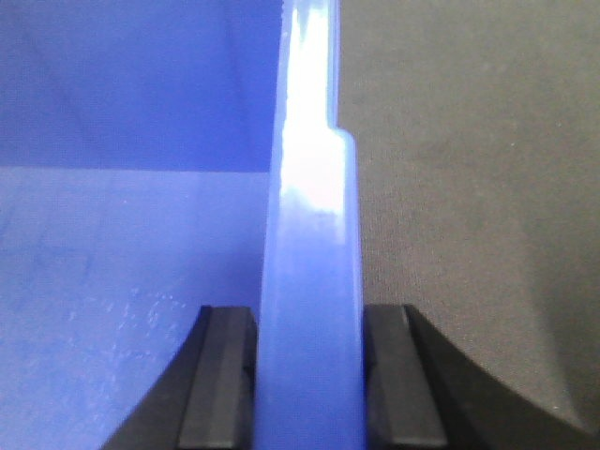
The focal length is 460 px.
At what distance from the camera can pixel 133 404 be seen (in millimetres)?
254

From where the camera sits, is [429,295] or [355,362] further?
[429,295]

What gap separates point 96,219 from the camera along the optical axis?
31.0 cm

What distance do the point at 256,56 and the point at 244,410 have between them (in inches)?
7.33

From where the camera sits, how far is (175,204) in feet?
1.024

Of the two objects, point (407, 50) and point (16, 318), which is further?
point (407, 50)

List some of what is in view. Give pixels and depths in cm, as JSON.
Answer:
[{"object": "bin", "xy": [313, 244], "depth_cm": 10.8}]

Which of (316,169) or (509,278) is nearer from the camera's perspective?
(316,169)

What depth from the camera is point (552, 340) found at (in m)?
0.324

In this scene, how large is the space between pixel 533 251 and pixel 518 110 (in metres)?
0.151

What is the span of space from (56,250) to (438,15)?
1.489ft

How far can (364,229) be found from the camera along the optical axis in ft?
1.206

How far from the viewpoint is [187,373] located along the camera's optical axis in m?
0.088

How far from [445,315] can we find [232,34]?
240 millimetres

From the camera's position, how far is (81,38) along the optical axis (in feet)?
0.747

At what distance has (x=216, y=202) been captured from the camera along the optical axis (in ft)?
1.025

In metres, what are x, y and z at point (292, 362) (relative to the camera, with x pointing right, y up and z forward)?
(-0.001, -0.032, 0.097)

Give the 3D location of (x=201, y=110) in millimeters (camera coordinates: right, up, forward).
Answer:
(-57, 58, 268)
